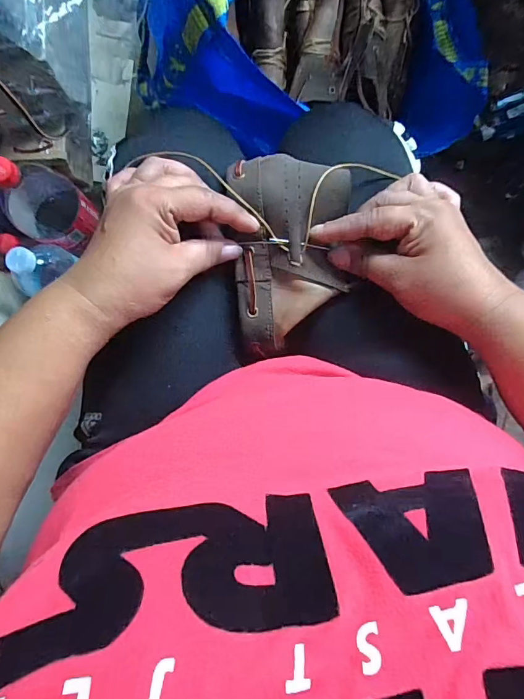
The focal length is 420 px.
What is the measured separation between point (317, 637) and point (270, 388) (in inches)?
6.51

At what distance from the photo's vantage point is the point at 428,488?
16.9 cm

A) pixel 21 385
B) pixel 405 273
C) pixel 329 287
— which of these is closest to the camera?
pixel 21 385

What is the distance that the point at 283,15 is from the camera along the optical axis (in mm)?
563

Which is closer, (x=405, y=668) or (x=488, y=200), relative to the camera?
(x=405, y=668)

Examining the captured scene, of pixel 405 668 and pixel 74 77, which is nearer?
pixel 405 668

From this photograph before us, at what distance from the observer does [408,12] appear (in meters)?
0.558

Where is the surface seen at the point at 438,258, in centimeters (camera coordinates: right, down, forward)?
(11.3, -5.8, 27.2)

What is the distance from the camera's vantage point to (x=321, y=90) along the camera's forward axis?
1.881 feet

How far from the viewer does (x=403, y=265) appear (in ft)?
0.935

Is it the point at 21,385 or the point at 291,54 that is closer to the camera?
the point at 21,385

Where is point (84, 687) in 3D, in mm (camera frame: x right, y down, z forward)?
(-49, 93, 118)

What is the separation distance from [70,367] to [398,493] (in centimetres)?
19.4

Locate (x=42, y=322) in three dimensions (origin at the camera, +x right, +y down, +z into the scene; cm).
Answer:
(-12.7, -1.6, 24.6)

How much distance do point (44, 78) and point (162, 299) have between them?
389 millimetres

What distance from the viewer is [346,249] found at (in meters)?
0.311

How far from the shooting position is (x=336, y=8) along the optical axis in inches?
21.87

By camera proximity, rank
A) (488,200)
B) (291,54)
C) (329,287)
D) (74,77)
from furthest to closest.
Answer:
(488,200)
(291,54)
(74,77)
(329,287)

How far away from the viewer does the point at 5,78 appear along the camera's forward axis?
18.03 inches

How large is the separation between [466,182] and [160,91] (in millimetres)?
579

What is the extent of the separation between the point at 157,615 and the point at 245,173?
0.280 m

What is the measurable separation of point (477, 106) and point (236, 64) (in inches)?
11.99

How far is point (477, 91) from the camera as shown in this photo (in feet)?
1.685
